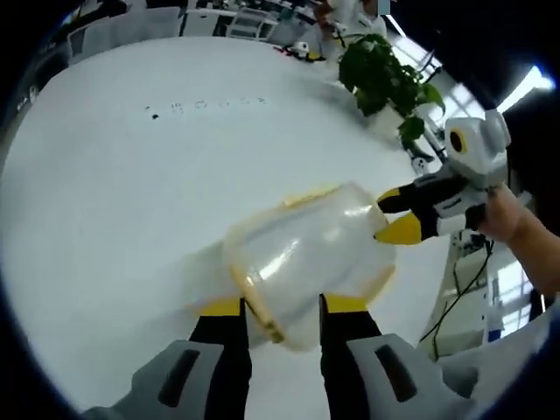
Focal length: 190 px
distance camera to pixel (409, 82) ... 0.334 metres
point-to-point distance pixel (198, 160)–pixel (409, 82) ... 0.554 metres
point-to-point distance pixel (332, 90)–pixel (404, 296) ... 0.664 metres
